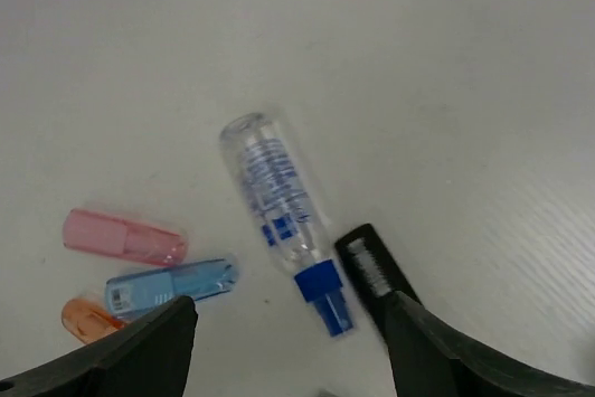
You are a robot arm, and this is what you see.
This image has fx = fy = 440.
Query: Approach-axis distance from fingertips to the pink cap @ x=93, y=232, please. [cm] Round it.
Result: 10 centimetres
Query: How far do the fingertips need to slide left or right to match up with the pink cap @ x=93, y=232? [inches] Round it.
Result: left by 5 inches
